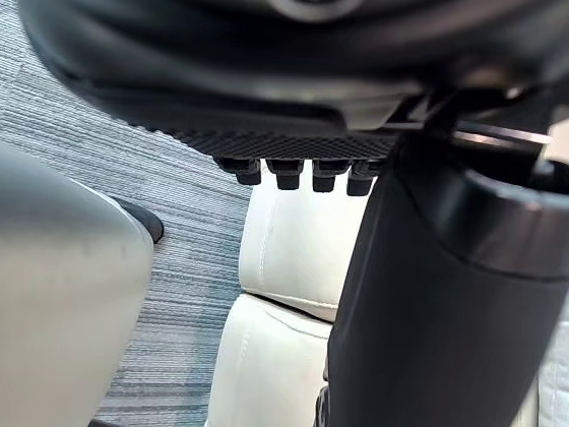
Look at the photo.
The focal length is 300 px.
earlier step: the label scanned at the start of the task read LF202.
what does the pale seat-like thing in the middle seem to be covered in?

it looks like smooth leather or faux leather with stitched seams.

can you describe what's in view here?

a black device with a row of short, blunt prongs fills the top and right of the view. behind it are cream padded pieces that look like seating, resting over a grey floor. a smooth, pale rounded surface sits at the left edge.

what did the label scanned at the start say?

the label read LF202.

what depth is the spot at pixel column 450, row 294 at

0.046 metres

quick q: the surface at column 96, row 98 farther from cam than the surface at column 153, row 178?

No

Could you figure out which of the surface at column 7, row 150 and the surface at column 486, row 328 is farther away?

The surface at column 7, row 150

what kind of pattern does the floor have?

thin streaky grey lines

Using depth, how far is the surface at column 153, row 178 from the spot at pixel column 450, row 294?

0.561 metres

